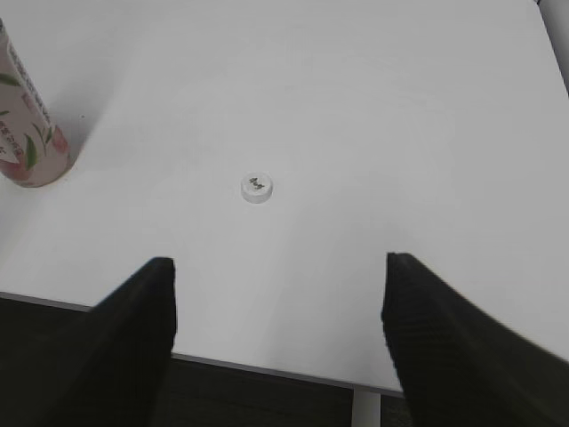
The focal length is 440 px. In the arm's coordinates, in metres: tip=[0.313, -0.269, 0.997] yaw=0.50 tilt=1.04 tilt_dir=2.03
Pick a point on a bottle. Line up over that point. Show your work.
Bottle: at (34, 149)
Where the gripper would land: (255, 422)
Error right in the image ≈ -0.198 m
Error up in the image ≈ 0.209 m
Image right, in the arm's axes = (cos(yaw), sin(yaw)) = (cos(0.50), sin(0.50)) = (0.878, 0.479)
Image up, in the arm's axes = (-sin(yaw), cos(yaw)) = (-0.479, 0.878)
Move = error right × image right + error up × image up = -0.198 × (0.878, 0.479) + 0.209 × (-0.479, 0.878) = (-0.274, 0.089) m
Target = tip + move = (0.313, -0.269) + (-0.274, 0.089) = (0.039, -0.180) m
Distance to move = √((-0.274)² + 0.089²) = 0.288 m
Lined up to begin with (within 0.02 m)? 0.288 ≥ 0.02, so no
